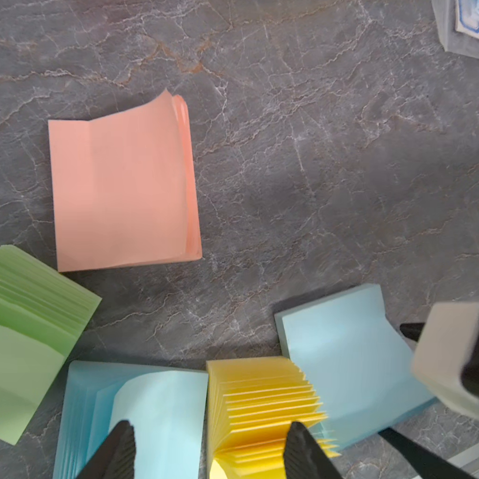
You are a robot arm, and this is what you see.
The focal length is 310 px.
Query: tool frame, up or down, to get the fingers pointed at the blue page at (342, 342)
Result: Down.
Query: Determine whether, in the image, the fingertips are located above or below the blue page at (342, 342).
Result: Below.
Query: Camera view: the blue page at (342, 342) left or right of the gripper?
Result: Right.
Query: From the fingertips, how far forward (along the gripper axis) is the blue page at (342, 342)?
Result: 101 millimeters.
